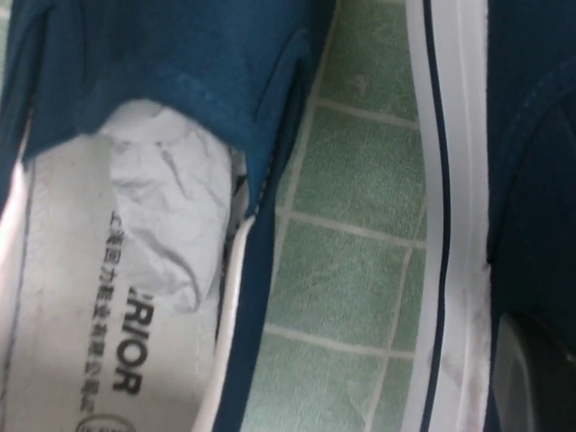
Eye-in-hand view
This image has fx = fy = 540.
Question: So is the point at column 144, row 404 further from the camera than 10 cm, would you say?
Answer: yes

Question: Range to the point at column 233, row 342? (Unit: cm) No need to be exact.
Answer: Depth: 13 cm.

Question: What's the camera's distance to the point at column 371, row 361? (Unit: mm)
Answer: 190 mm, roughly.

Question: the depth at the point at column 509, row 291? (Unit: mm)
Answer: Roughly 116 mm from the viewpoint.

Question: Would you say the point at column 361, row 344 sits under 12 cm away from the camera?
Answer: no

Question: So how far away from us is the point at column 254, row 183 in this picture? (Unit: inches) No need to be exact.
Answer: Approximately 5 in.

